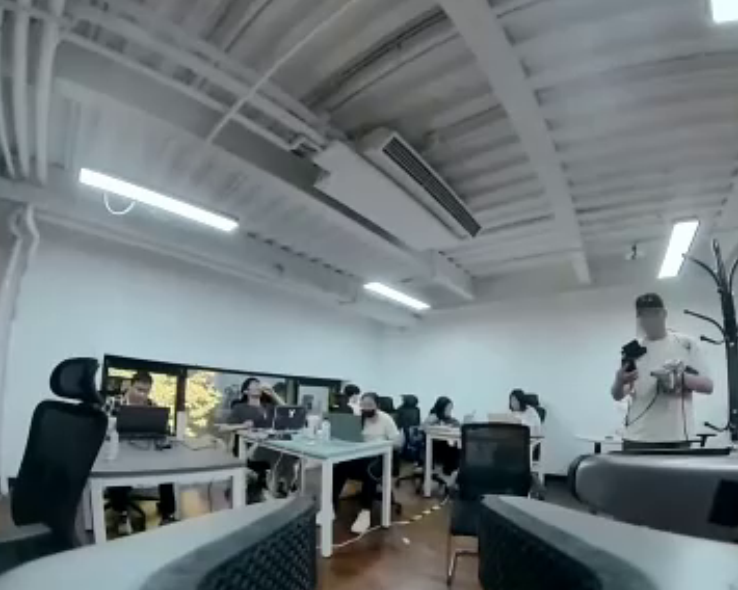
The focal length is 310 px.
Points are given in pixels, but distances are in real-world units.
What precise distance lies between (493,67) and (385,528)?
3.139 meters

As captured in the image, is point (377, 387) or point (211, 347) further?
point (377, 387)

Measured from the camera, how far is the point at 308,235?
373.5 centimetres

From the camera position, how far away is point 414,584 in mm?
1323

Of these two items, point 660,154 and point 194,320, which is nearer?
point 660,154

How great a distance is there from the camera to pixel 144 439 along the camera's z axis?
1687 mm

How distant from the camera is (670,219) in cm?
241.6

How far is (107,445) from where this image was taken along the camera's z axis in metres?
1.205

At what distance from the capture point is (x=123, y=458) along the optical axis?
1.222 meters

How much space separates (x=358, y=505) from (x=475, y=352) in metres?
2.768

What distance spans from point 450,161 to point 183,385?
11.889 ft

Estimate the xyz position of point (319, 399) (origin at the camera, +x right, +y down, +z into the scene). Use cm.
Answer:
(-80.2, 162.7, 471.2)

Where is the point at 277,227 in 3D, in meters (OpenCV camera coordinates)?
(-1.036, -0.781, 3.568)

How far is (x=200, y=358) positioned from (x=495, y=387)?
3.849 metres

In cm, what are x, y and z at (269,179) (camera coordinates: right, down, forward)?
(-73.1, -85.9, 227.4)

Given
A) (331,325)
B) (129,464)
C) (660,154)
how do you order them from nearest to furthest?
(129,464), (660,154), (331,325)

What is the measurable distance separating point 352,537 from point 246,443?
1316 mm

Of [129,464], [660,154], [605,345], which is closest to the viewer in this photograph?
[129,464]

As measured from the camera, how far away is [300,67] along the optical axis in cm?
168.6

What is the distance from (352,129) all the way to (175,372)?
314.9 cm

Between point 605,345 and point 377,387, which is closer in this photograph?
point 605,345

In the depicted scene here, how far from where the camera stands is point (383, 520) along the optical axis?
7.121 feet

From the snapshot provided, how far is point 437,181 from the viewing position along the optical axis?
2.257m
